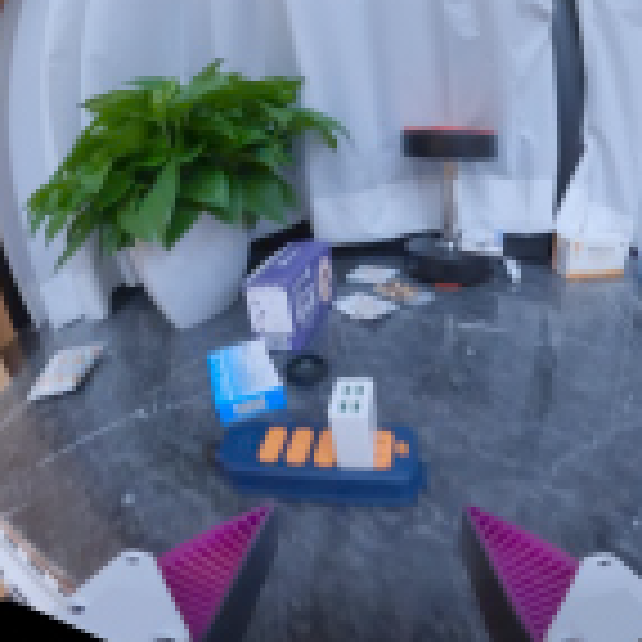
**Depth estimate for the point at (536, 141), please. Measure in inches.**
23.3

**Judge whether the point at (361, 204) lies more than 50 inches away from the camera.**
No

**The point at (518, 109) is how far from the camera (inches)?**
22.0

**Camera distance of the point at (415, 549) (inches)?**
9.4

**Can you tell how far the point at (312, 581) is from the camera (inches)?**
8.9

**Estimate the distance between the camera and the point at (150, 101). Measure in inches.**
14.3

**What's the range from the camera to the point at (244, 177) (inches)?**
20.0

